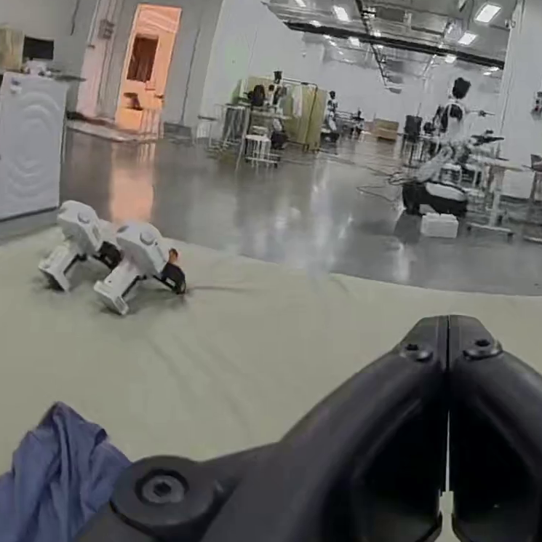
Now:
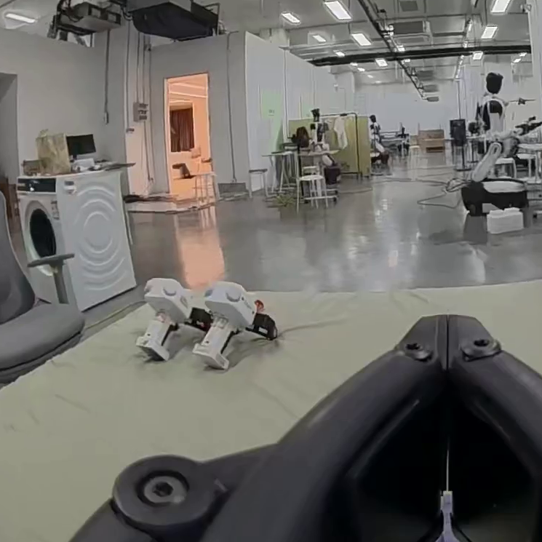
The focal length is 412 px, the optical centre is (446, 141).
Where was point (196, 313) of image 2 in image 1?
[105, 248]
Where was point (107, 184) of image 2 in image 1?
[53, 94]
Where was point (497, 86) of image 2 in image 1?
[463, 92]
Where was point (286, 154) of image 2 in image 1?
[238, 109]
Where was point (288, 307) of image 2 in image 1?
[203, 263]
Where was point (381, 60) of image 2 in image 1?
[355, 40]
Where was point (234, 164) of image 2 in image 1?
[185, 106]
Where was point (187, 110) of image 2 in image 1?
[152, 41]
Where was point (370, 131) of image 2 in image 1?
[327, 106]
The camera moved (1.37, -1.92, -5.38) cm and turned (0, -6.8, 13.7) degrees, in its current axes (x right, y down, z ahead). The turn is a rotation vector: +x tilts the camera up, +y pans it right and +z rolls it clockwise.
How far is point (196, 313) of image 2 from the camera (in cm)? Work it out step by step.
Match in image 1: (105, 248)
Lens distortion: too large to triangulate
Depth by eye ~ 88.5 cm
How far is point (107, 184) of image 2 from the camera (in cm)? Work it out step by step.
Match in image 1: (53, 94)
Lens distortion: too large to triangulate
Depth by eye ~ 205.1 cm
